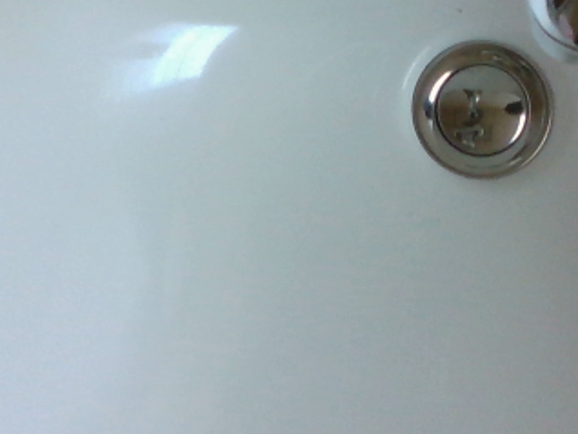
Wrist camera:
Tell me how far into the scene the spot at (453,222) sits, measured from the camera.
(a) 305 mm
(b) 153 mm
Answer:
(a)
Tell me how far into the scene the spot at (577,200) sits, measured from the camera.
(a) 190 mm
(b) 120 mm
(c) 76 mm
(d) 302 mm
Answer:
(d)
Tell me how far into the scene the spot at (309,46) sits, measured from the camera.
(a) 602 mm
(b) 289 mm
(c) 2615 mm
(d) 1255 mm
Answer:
(b)
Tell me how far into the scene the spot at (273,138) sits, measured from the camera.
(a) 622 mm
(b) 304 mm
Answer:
(b)
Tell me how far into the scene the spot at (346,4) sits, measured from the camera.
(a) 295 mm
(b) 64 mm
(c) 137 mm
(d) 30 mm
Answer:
(a)
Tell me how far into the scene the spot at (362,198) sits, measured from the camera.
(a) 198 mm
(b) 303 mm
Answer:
(b)
